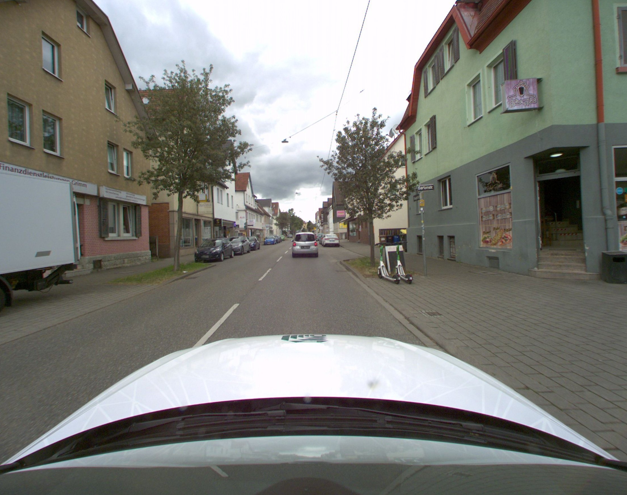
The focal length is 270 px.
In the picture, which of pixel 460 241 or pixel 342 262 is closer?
pixel 460 241

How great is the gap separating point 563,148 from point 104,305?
40.5 feet

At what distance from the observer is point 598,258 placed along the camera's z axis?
737cm

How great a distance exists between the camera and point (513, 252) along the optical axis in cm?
883

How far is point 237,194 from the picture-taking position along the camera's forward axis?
139ft

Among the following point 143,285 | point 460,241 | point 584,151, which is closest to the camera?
point 584,151

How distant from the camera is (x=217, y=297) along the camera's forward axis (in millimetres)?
6854

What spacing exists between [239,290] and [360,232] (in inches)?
1036

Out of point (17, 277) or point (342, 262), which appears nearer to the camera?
point (17, 277)

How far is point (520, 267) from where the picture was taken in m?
8.60

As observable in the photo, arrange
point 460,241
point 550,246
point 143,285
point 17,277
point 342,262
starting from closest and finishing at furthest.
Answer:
point 17,277, point 143,285, point 550,246, point 460,241, point 342,262

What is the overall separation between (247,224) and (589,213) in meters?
40.4

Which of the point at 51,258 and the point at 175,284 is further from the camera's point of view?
the point at 175,284

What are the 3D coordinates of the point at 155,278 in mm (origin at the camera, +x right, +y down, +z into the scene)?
(-5920, 1121, 10027)

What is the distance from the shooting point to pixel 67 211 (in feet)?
22.4

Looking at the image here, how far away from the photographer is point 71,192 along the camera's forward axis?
6.99 meters

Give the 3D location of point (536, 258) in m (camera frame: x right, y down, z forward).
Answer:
(6.33, 0.29, 8.19)

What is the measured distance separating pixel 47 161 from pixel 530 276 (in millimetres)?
16455

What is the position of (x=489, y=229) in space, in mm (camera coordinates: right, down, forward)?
(6234, -662, 10090)

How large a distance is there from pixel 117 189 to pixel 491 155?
1631 centimetres

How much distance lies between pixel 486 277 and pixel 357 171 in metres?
5.87

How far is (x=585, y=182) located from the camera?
24.3ft

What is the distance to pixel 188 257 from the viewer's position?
19.6m
